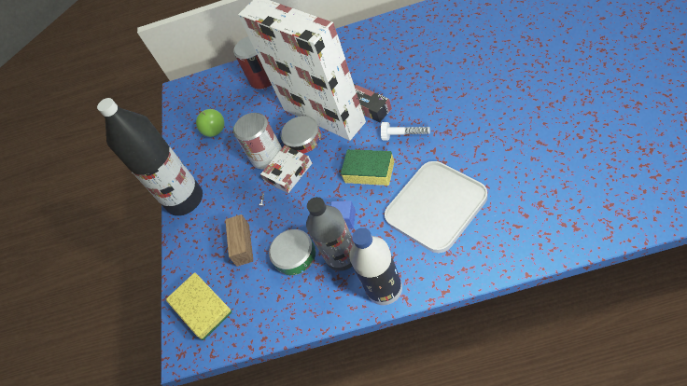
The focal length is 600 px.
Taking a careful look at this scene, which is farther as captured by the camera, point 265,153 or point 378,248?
point 265,153

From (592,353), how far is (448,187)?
0.910m

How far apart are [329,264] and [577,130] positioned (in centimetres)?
54.9

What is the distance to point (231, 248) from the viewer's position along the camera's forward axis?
3.806 ft

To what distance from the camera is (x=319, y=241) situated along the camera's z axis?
1.035 meters

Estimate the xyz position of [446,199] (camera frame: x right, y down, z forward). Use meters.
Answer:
(0.198, 0.012, 1.152)

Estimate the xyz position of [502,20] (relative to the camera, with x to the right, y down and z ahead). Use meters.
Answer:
(0.369, -0.400, 1.383)

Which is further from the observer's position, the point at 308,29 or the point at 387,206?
the point at 387,206

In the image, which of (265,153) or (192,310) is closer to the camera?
(192,310)

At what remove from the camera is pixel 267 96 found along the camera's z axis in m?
1.430

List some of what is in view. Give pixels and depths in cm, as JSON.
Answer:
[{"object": "can", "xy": [292, 252], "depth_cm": 113.1}, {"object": "sponge", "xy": [368, 167], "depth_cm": 119.7}, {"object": "block", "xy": [239, 241], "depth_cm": 116.5}]

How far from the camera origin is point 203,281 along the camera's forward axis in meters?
1.159

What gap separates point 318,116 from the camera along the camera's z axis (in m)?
1.295

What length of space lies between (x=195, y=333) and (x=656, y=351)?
1.318 m

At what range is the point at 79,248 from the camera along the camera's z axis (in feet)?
7.978

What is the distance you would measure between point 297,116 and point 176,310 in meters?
0.505

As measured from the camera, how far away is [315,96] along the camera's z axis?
48.34 inches

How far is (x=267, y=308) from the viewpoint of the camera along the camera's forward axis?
44.07 inches
